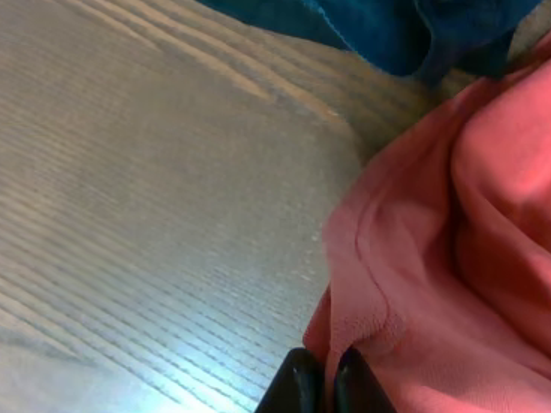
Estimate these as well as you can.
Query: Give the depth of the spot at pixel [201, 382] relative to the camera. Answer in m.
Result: roughly 0.283 m
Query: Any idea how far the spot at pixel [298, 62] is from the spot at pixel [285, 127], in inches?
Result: roughly 1.7 in
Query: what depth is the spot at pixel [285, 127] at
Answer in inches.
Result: roughly 11.7 in
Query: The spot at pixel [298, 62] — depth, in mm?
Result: roughly 300 mm
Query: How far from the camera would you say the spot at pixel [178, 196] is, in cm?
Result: roughly 29.5 cm
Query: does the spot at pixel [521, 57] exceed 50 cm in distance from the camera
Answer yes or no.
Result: no
